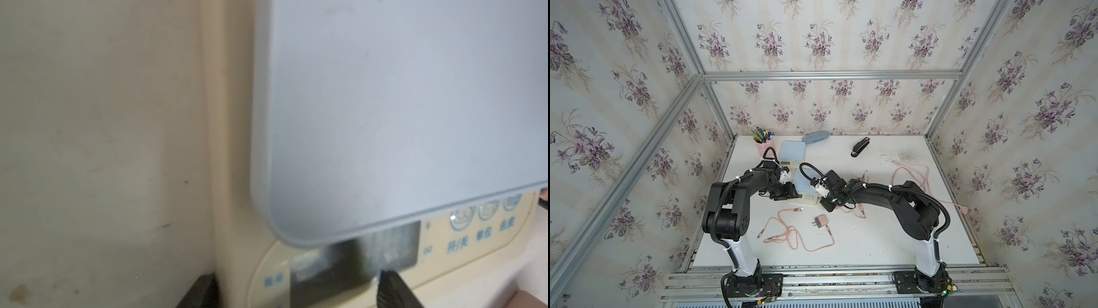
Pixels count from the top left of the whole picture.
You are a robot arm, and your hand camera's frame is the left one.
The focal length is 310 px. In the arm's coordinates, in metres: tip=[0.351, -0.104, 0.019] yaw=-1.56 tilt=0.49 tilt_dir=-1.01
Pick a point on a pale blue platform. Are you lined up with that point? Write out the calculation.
Pale blue platform: pixel (415, 30)
Going straight down, the gripper lands at: (300, 288)
Error right in the picture ≈ 0.017 m
Error up in the picture ≈ 0.071 m
Picture right, in the arm's axes = (cos(yaw), sin(yaw)) = (cos(-1.56), sin(-1.56)) = (0.011, -1.000)
Picture up, in the arm's axes = (-sin(yaw), cos(yaw)) = (1.000, 0.011)
Move = error right × picture right + error up × picture up = 0.017 × (0.011, -1.000) + 0.071 × (1.000, 0.011) = (0.071, -0.016) m
New position = tip + move = (0.351, -0.104) + (0.071, -0.016) = (0.422, -0.120) m
Length of the move = √(0.071² + (-0.016)²) = 0.073 m
Lined up (within 0.02 m)? 0.073 ≥ 0.02, so no
